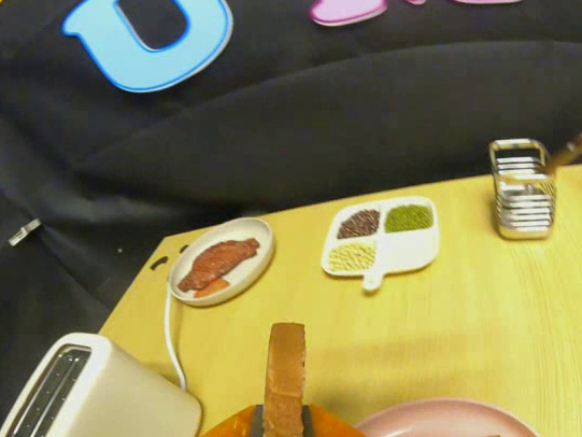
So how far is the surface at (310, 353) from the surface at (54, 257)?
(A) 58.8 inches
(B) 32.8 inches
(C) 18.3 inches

B

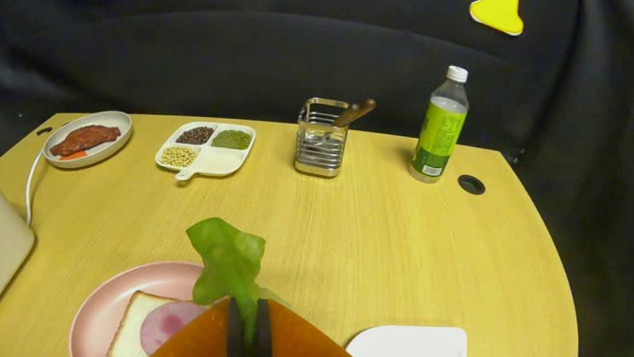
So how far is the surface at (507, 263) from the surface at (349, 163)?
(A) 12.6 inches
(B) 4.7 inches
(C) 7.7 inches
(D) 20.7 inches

A

